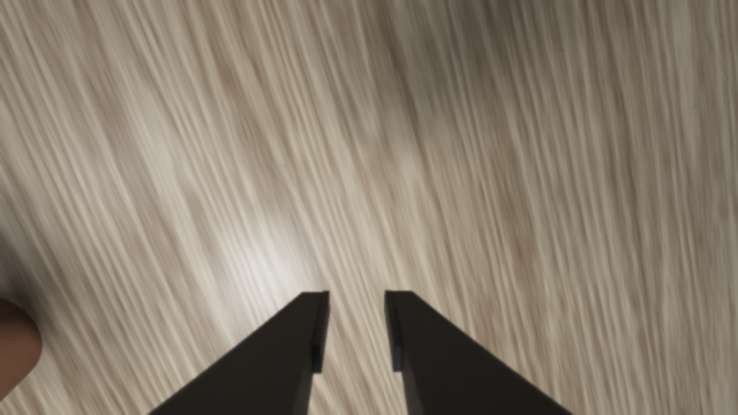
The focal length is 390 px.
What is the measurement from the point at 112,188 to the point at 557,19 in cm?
26.3

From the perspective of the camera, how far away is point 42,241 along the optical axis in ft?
0.72

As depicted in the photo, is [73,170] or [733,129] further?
[733,129]

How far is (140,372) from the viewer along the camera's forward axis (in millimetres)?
239

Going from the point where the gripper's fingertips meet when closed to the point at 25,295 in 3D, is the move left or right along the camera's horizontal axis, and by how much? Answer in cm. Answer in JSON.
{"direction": "left", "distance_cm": 19.3}

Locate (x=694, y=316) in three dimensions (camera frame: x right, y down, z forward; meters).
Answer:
(0.219, 0.073, 0.262)

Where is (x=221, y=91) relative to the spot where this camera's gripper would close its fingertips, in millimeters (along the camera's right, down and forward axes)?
(-75, -93, 81)

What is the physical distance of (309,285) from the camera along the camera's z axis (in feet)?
0.78

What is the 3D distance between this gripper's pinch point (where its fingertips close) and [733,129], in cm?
26.2

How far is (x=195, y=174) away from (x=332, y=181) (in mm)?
76

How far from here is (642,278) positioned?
253 millimetres

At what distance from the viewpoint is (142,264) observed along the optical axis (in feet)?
0.74

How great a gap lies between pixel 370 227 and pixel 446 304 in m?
0.07

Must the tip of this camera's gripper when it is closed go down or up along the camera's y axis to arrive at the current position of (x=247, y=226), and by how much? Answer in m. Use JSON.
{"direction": "up", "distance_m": 0.020}

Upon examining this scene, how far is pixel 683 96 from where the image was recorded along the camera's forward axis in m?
0.23

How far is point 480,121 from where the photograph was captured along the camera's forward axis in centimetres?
22.4

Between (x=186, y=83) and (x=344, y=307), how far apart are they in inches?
6.11

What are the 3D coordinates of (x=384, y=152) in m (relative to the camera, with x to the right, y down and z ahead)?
(0.009, -0.031, 0.224)

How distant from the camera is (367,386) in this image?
0.25 meters

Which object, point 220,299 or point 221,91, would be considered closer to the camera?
point 221,91

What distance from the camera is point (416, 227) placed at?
9.22 inches

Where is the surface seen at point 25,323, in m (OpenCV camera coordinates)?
(-0.195, 0.066, 0.222)

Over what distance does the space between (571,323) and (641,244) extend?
0.218 feet
